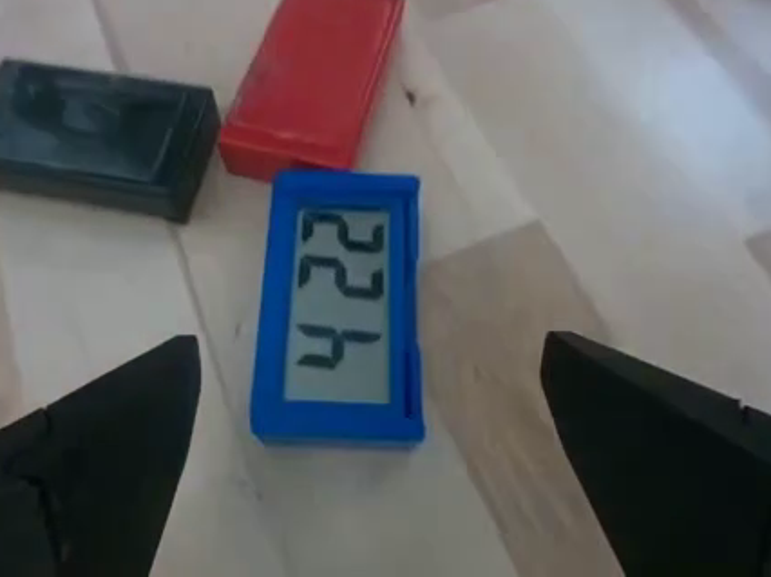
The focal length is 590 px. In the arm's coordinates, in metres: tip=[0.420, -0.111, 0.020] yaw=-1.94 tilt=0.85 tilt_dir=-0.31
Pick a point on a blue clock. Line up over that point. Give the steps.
Blue clock: pixel (341, 310)
Where the gripper would land: (379, 383)
Gap right in the image: about -0.007 m
Gap up in the image: about 0.016 m
Image right, in the arm's axes = (cos(yaw), sin(yaw)) = (cos(-1.94), sin(-1.94)) = (-0.361, -0.933)
Image up, in the arm's axes = (-sin(yaw), cos(yaw)) = (0.933, -0.361)
Move = gap right * image right + gap up * image up = -0.007 * (-0.361, -0.933) + 0.016 * (0.933, -0.361) = (0.017, 0.001) m
Target = tip + move = (0.420, -0.111) + (0.017, 0.001) = (0.437, -0.110) m
Distance to move = sqrt(0.017^2 + 0.001^2) = 0.017 m
Lined up already (within 0.02 m)? 0.017 < 0.02, so yes
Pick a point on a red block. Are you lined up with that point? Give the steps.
Red block: pixel (314, 75)
Where the gripper would land: (379, 383)
Gap right in the image: about -0.014 m
Gap up in the image: about 0.083 m
Image right, in the arm's axes = (cos(yaw), sin(yaw)) = (cos(-1.94), sin(-1.94)) = (-0.361, -0.933)
Image up, in the arm's axes = (-sin(yaw), cos(yaw)) = (0.933, -0.361)
Move = gap right * image right + gap up * image up = -0.014 * (-0.361, -0.933) + 0.083 * (0.933, -0.361) = (0.082, -0.017) m
Target = tip + move = (0.420, -0.111) + (0.082, -0.017) = (0.502, -0.128) m
Distance to move = sqrt(0.082^2 + (-0.017)^2) = 0.084 m
Lined up (within 0.02 m)? 0.084 >= 0.02, so no
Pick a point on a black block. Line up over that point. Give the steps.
Black block: pixel (84, 136)
Where the gripper would land: (379, 383)
Gap right in the image: about -0.073 m
Gap up in the image: about 0.063 m
Image right, in the arm's axes = (cos(yaw), sin(yaw)) = (cos(-1.94), sin(-1.94)) = (-0.361, -0.933)
Image up, in the arm's axes = (-sin(yaw), cos(yaw)) = (0.933, -0.361)
Move = gap right * image right + gap up * image up = -0.073 * (-0.361, -0.933) + 0.063 * (0.933, -0.361) = (0.085, 0.045) m
Target = tip + move = (0.420, -0.111) + (0.085, 0.045) = (0.505, -0.066) m
Distance to move = sqrt(0.085^2 + 0.045^2) = 0.096 m
Lined up already (within 0.02 m)? 0.096 >= 0.02, so no
